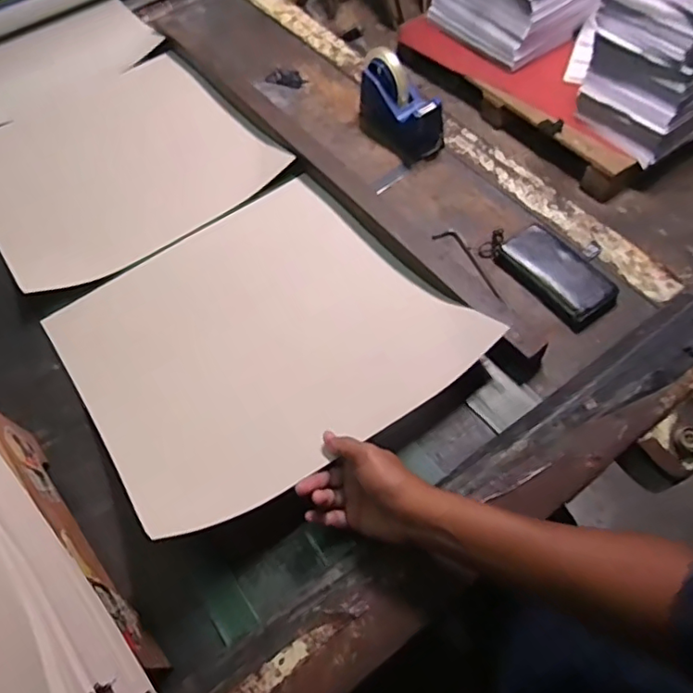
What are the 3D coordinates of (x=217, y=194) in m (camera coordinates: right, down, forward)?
(-0.207, -0.244, 0.913)

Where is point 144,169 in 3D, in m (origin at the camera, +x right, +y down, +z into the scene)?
(-0.344, -0.303, 0.974)

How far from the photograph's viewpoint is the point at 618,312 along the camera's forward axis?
0.74 meters

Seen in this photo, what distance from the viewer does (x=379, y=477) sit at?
0.54 m

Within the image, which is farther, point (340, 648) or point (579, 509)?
point (579, 509)

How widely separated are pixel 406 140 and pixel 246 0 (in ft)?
2.03

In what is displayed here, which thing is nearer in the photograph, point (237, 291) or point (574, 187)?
point (237, 291)

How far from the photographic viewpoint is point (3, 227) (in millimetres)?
892

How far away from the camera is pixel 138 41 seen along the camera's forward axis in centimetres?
115.0

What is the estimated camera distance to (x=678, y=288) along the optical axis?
755 mm

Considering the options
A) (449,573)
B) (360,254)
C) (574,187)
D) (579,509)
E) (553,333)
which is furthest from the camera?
(574,187)

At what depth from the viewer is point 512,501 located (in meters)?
0.61

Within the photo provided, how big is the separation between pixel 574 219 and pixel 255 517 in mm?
615

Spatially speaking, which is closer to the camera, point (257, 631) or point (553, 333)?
point (257, 631)

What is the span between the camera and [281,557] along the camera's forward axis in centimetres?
60.6

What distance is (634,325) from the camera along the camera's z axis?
732 mm

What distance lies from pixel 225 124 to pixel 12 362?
0.53 metres

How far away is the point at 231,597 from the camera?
58.1cm

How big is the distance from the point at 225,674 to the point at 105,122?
94.6 cm

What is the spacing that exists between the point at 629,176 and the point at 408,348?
159.2 centimetres

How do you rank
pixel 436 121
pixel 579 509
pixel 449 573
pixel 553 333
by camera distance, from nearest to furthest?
pixel 449 573, pixel 553 333, pixel 436 121, pixel 579 509

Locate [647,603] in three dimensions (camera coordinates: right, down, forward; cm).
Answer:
(23.7, 20.3, 44.9)

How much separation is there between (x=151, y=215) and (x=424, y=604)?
27.55 inches
